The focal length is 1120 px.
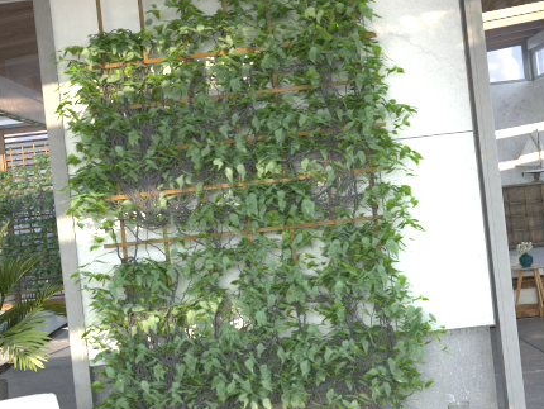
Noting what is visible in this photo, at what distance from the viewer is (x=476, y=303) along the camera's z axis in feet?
17.9

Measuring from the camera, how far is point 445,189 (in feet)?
17.9

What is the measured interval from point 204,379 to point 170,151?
1.10 m

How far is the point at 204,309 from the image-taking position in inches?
205

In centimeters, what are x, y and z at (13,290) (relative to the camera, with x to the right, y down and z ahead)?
(-128, 42, 548)

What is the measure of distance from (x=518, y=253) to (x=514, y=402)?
0.71 metres

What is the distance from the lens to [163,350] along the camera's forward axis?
536cm

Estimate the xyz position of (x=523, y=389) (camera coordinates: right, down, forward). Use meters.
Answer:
(1.20, 0.88, 5.46)

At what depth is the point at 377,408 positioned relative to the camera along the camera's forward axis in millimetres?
5425

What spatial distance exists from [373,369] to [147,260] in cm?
117

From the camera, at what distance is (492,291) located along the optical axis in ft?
18.0

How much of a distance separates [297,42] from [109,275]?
4.62ft

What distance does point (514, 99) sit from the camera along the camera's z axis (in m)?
5.48

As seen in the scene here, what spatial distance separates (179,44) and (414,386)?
6.47ft

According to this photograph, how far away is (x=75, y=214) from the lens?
209 inches

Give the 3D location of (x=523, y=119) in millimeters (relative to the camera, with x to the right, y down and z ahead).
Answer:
(1211, -410, 5482)

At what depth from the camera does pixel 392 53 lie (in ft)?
17.9

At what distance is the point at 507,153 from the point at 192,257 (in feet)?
5.26
